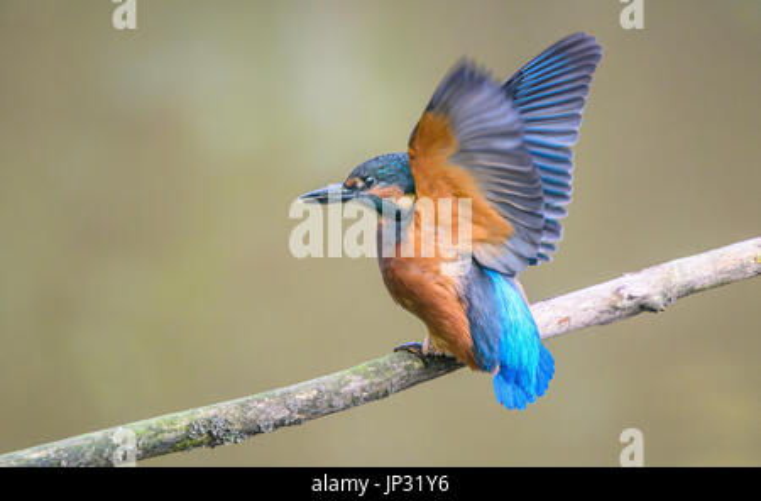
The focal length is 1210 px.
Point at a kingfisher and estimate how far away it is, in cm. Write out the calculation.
Pixel: (499, 209)
Endpoints: (452, 354), (550, 46)
Apparent size = √((550 − 452)² + (354 − 46)²) = 323 px
Physical size ≈ 16.8 cm
Depth = focal length × physical size / apparent size = 1210 × 16.8 / 323 = 62.9 cm
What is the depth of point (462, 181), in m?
0.59
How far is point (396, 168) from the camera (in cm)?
62.5
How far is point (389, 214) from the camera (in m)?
0.63
